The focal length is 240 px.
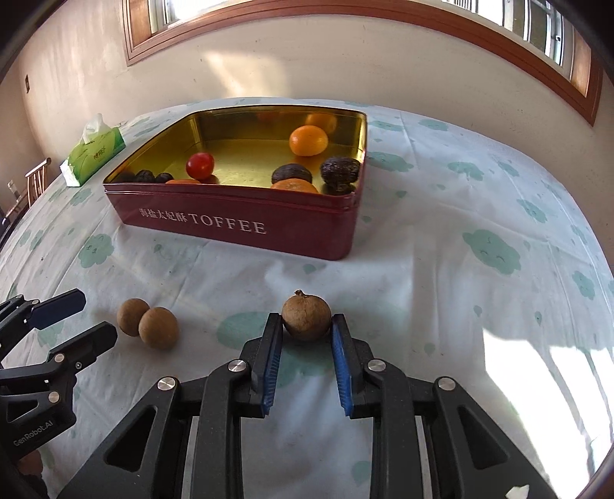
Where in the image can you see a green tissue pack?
(94,151)

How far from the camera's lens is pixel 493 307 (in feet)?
0.423

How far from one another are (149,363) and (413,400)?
0.461 feet

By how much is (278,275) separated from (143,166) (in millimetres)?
210

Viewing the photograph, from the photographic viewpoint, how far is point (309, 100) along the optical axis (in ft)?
1.323

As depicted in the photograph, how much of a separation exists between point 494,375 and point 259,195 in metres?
0.183

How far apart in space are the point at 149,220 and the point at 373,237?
0.188 meters

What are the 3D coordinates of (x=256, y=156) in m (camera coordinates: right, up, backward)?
(-0.056, 0.119, -0.248)

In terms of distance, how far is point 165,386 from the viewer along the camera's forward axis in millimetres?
62

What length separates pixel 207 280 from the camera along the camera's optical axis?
5.84 inches

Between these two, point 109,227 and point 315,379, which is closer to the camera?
point 315,379

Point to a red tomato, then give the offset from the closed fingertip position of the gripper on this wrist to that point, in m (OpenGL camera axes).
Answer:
[199,165], offset (-0.107, 0.132, -0.077)

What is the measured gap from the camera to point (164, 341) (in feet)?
0.360

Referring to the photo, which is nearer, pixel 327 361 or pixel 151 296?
pixel 327 361

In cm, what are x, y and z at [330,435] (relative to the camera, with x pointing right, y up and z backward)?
(1.2, -8.5, -9.2)

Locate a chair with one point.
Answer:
(36,180)

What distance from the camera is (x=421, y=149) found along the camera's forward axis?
0.268 metres

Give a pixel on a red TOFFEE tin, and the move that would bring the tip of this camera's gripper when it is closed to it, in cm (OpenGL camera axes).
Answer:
(238, 226), offset (-4.6, 5.9, -2.3)

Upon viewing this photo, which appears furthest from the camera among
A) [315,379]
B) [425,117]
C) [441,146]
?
[425,117]

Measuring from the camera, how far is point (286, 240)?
15.2 centimetres

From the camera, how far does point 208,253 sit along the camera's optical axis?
162 millimetres
